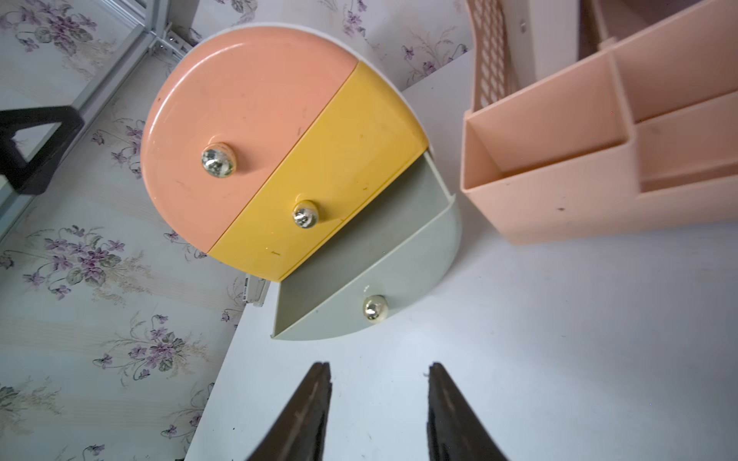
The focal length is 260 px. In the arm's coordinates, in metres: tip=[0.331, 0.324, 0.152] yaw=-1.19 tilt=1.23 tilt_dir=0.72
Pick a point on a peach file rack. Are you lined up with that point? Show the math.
Peach file rack: pixel (629, 120)
Where the gripper would land if lowered straight down: (516, 403)
Offset right in the image ≈ 0.114 m
Offset up in the image ≈ 0.099 m
Image right, in the arm's axes = (cos(yaw), sin(yaw)) = (cos(-1.19), sin(-1.19)) = (0.372, -0.928)
Image up, in the arm's axes = (-sin(yaw), cos(yaw)) = (0.928, 0.372)
Move = offset right · image right + offset up · image up = 0.114 · (0.372, -0.928) + 0.099 · (0.928, 0.372) = (0.134, -0.069) m
Goal = tip + move = (0.331, 0.324) + (0.134, -0.069) = (0.465, 0.255) m
Distance to move = √(0.134² + (-0.069)²) = 0.151 m
Lined up (within 0.02 m)? 0.151 ≥ 0.02, so no
